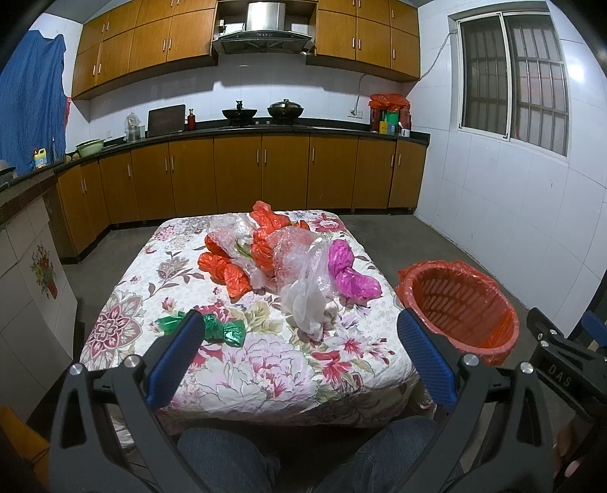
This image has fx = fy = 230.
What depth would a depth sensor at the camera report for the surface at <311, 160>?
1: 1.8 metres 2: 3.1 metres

1

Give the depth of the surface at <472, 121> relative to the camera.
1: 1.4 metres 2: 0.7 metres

1

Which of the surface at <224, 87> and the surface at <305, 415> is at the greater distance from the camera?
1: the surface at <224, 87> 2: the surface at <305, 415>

1

